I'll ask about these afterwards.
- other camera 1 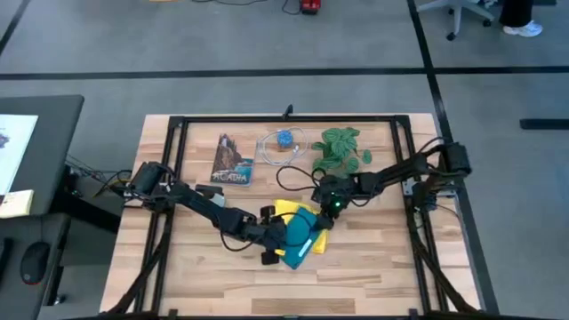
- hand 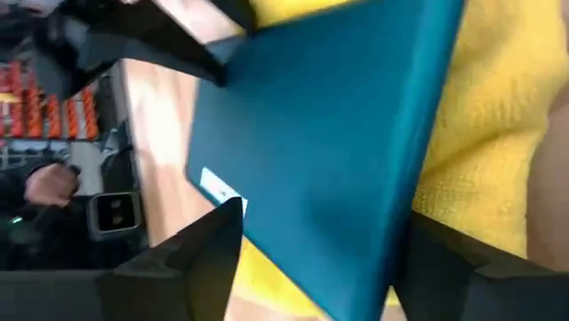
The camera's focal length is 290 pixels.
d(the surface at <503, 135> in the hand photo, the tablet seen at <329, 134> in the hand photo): 54 millimeters
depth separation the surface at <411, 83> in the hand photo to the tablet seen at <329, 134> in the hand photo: 24 millimeters
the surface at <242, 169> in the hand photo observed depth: 147 millimeters
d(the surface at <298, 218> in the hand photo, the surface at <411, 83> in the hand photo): 61 millimeters
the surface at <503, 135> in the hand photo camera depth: 89 millimeters
